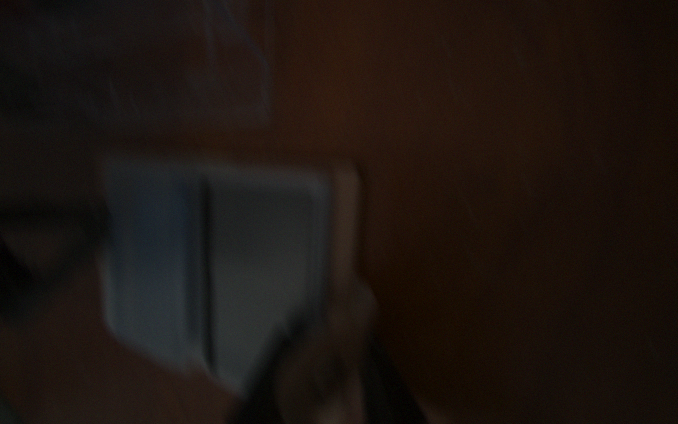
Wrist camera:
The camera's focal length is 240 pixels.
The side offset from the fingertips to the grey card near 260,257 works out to 1.0 in left.
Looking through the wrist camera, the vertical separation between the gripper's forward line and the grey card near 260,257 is 1.0 in up.
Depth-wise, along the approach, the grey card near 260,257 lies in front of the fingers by 0.7 in.
